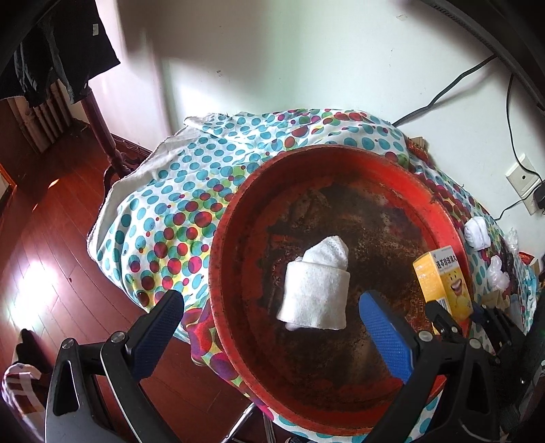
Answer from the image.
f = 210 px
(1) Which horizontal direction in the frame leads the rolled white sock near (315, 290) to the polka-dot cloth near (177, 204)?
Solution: left
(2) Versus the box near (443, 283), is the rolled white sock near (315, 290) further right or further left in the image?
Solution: left
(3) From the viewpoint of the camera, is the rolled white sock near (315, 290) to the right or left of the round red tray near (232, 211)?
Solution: right
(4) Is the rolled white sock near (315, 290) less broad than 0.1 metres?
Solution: Yes
